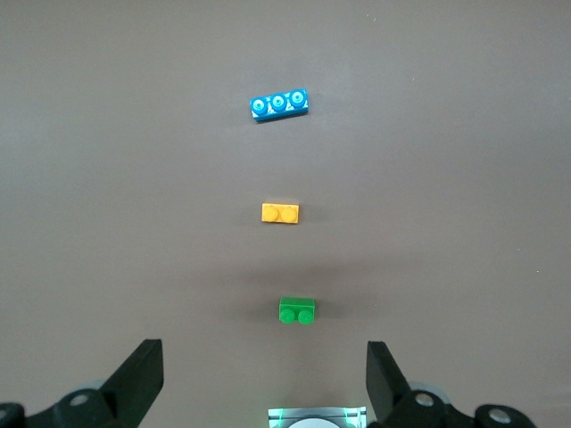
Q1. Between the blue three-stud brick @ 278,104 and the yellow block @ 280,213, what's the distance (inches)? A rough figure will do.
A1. That's roughly 7 inches.

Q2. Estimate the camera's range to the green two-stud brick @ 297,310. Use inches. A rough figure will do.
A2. The green two-stud brick @ 297,310 sits about 24 inches away.

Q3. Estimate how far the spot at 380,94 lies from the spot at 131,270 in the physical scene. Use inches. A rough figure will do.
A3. Somewhere around 22 inches.

